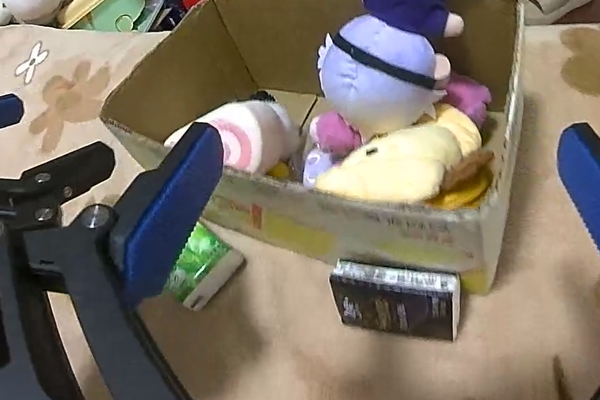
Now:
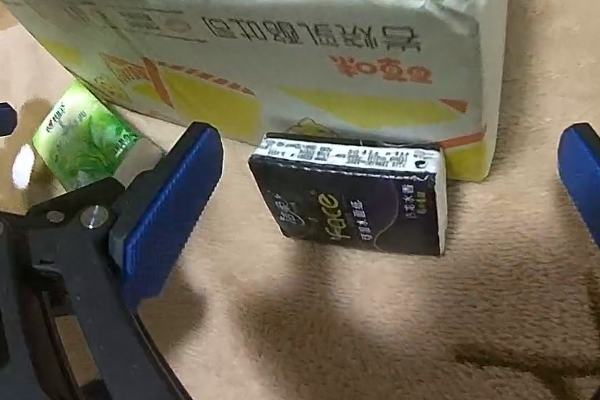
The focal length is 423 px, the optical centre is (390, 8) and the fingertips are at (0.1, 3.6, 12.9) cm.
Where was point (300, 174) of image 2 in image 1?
[364, 288]
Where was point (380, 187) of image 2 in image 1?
[417, 299]
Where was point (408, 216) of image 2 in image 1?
[433, 316]
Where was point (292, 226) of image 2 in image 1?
[352, 318]
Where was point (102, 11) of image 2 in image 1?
[233, 181]
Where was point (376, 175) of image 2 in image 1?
[415, 292]
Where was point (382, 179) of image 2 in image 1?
[419, 295]
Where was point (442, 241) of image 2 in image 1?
[454, 331]
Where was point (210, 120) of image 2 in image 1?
[290, 241]
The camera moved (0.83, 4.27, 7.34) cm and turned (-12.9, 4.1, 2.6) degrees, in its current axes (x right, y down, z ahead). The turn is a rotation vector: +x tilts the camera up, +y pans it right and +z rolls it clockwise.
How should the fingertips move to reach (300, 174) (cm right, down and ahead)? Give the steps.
Same point in image 1: (364, 288)
Lens distortion: too large to triangulate
Estimated depth ≈ 12.5 cm
Right of the camera ≈ -2.9 cm
Down from the camera ≈ 5.3 cm
From the fingertips = (right, down, depth) - fingertips = (-2.9, 5.3, 12.5) - (0.1, 3.6, 12.9) = (-3.0, 1.7, -0.4) cm
Between the fingers? maybe
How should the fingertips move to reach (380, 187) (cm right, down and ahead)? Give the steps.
Same point in image 1: (417, 299)
Lens distortion: too large to triangulate
Estimated depth ≈ 11.9 cm
Right of the camera ≈ -0.3 cm
Down from the camera ≈ 5.4 cm
From the fingertips = (right, down, depth) - fingertips = (-0.3, 5.4, 11.9) - (0.1, 3.6, 12.9) = (-0.4, 1.8, -1.0) cm
Between the fingers? maybe
